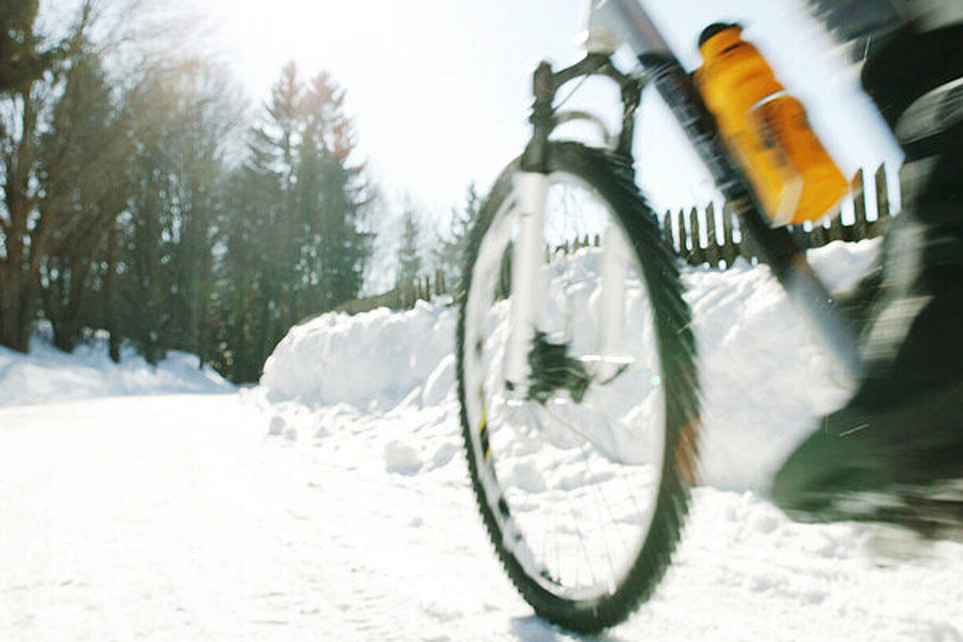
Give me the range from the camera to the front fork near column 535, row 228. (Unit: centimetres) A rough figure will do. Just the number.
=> 133
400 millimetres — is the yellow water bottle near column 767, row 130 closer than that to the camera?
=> No
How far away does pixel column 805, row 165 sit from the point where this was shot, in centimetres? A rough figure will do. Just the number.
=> 78
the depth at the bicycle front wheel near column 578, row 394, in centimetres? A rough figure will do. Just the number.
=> 127
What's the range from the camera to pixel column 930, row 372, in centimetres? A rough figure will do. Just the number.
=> 59
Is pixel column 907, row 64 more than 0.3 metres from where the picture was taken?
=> Yes
